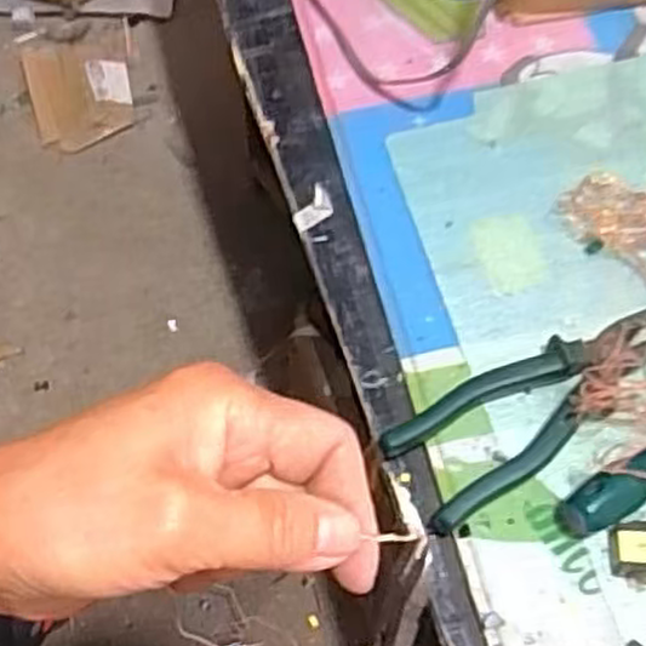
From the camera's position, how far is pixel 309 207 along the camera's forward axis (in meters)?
0.65

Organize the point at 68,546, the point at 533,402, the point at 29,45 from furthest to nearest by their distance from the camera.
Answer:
the point at 29,45 > the point at 533,402 > the point at 68,546

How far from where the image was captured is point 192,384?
0.825 ft

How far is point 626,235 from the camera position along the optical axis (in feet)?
2.05

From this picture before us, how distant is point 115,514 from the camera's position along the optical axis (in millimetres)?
223

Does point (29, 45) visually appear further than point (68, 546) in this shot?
Yes

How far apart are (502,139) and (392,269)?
5.23 inches

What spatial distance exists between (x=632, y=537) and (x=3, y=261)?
2.344 ft

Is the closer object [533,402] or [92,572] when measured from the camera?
[92,572]

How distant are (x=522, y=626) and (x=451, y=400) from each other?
14.0 centimetres

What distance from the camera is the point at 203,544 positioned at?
22.7cm

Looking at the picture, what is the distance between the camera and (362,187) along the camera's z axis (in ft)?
2.14

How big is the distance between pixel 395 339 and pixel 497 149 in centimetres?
16.9

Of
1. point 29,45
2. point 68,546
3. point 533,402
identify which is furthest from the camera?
point 29,45

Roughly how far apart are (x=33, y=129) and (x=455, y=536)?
0.76m

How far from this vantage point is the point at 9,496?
0.751 feet

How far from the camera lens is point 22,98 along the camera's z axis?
1.08m

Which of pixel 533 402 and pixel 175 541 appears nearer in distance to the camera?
pixel 175 541

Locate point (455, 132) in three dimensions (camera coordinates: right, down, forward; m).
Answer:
(0.092, -0.132, 0.674)

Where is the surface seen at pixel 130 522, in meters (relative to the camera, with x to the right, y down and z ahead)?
(-0.049, 0.051, 0.222)

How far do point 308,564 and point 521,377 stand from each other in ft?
1.10

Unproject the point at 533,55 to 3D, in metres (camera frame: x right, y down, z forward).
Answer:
(0.154, -0.195, 0.715)

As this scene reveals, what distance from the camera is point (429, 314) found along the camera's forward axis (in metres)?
0.60
